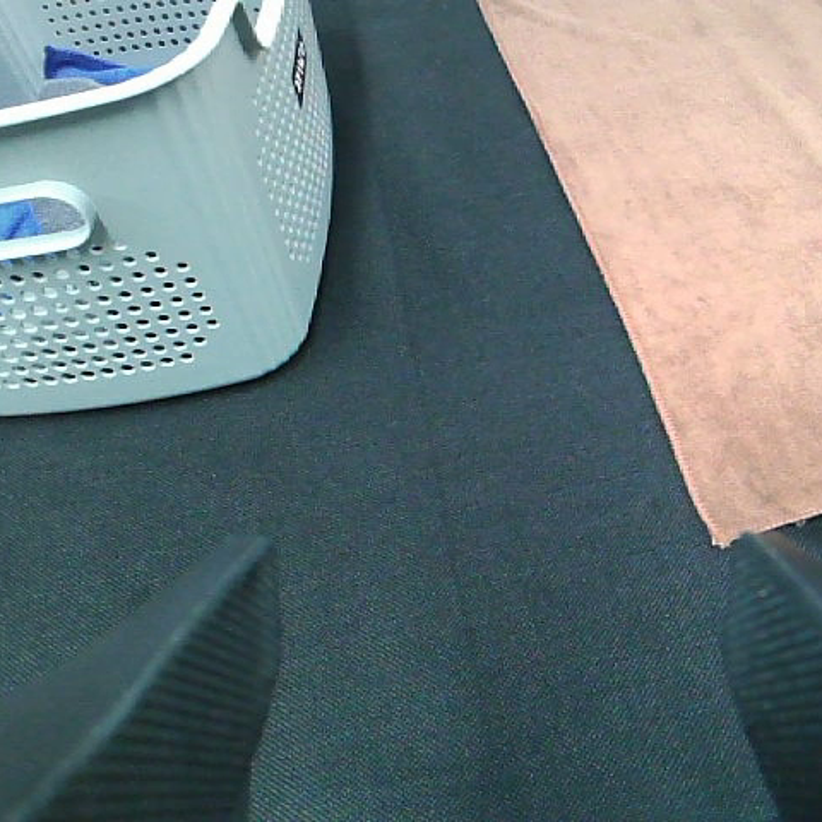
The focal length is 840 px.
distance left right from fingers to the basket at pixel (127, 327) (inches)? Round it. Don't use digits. left: seven inches
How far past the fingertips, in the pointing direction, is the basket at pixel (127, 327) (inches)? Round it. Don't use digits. twelve inches
